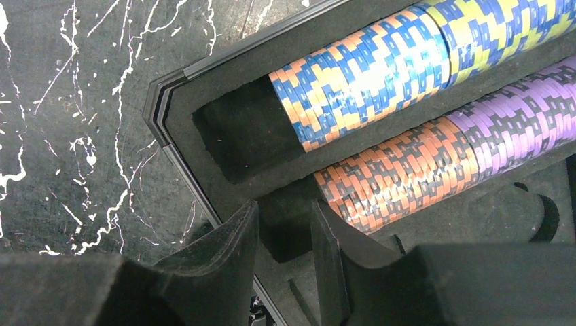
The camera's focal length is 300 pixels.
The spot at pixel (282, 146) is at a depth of 6 inches.
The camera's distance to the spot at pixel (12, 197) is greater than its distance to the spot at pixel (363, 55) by 3 inches.
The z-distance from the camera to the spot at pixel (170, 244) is 8 inches.
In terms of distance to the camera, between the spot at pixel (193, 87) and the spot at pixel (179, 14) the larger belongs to the spot at pixel (179, 14).
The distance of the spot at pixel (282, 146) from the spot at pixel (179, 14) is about 4 inches.
